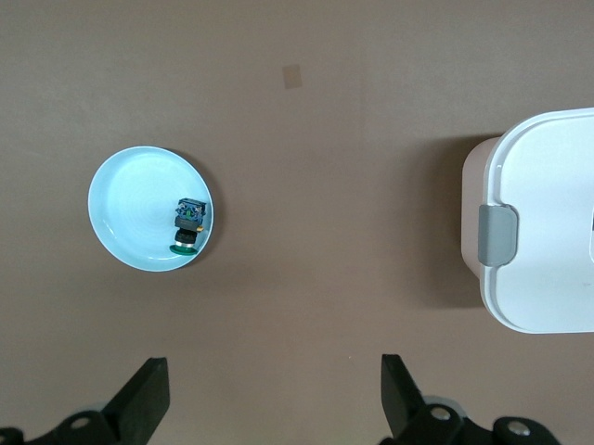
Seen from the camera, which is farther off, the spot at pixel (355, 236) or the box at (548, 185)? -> the spot at pixel (355, 236)
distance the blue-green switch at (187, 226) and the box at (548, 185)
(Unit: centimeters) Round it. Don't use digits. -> forty-three centimetres
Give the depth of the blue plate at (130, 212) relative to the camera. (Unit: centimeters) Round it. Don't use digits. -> fifty-four centimetres
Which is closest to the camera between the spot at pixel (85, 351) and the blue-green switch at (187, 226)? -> the blue-green switch at (187, 226)
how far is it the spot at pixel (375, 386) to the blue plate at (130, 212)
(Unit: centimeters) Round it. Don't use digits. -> forty-seven centimetres
